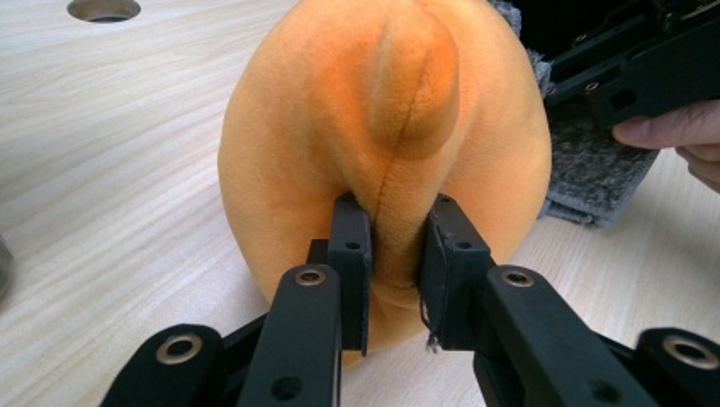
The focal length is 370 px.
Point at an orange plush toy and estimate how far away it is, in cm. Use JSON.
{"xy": [386, 111], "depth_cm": 8.1}
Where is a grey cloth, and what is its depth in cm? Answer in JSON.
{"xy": [601, 167], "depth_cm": 19.6}
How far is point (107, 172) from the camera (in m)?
0.187
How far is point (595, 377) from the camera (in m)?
0.048
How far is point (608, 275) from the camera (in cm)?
20.1
